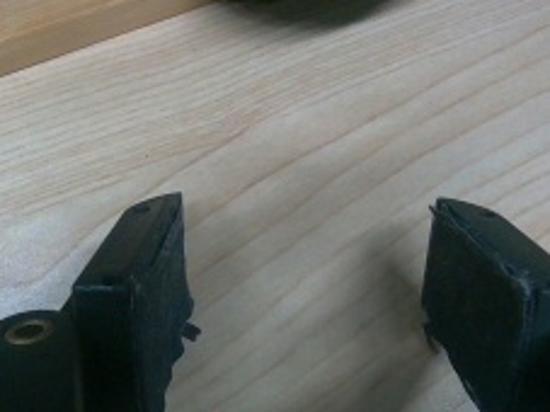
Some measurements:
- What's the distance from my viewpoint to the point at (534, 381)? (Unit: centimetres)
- Approximately 6.9cm.
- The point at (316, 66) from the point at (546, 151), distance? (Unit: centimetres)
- Approximately 6.1cm.
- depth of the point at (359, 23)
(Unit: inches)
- Approximately 5.9in.
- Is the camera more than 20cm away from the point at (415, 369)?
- No.
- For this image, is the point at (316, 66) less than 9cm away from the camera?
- No.
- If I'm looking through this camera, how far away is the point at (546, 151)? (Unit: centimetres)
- Approximately 13.0cm.
